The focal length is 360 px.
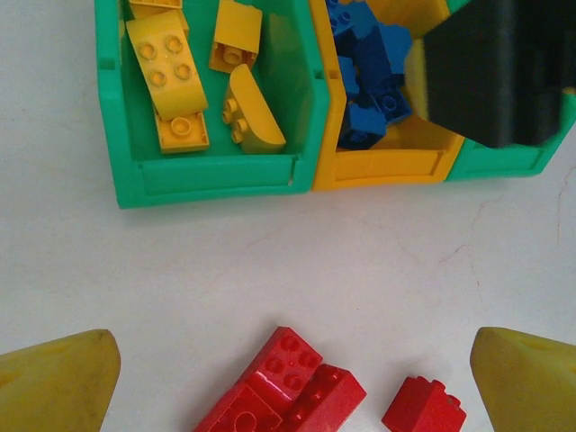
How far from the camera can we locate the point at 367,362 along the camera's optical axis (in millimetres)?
257

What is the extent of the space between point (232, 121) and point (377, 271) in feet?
0.520

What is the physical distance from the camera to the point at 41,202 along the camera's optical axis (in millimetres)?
210

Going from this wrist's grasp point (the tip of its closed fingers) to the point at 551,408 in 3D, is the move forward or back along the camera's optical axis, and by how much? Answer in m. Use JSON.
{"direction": "back", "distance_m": 0.028}

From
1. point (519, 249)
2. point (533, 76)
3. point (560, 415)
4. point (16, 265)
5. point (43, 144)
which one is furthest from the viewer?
point (519, 249)

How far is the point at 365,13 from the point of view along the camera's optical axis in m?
0.296

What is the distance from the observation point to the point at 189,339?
22.0 cm

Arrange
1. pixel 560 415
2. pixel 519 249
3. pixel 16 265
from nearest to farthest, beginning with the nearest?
pixel 560 415 < pixel 16 265 < pixel 519 249

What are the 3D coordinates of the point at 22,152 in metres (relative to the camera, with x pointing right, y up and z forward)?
(-0.162, 0.038, 0.213)

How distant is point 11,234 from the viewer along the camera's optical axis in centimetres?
20.1

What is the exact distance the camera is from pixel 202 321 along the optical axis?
0.225 m

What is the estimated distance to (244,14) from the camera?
0.832 feet

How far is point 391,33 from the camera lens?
0.263 m

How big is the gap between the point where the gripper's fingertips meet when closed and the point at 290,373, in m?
0.138

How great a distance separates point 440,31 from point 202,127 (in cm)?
16.0

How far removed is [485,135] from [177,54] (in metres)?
0.177

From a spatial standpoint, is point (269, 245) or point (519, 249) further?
point (519, 249)

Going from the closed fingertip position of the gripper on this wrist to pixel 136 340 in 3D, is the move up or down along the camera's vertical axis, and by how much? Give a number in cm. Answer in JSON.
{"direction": "down", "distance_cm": 4.0}

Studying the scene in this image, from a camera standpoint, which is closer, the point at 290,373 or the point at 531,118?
the point at 531,118

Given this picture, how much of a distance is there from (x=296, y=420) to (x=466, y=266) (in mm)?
201

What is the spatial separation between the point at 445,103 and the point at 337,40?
6.34 inches

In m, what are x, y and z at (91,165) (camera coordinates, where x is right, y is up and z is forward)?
(-0.126, 0.032, 0.225)

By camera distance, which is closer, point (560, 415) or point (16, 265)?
point (560, 415)

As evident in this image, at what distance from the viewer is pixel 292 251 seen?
0.258m

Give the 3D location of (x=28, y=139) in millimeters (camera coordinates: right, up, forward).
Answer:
(-161, 47, 216)

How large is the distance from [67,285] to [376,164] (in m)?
0.211

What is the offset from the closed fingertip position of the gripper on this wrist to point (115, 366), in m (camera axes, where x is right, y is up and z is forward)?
(-0.048, -0.006, 0.001)
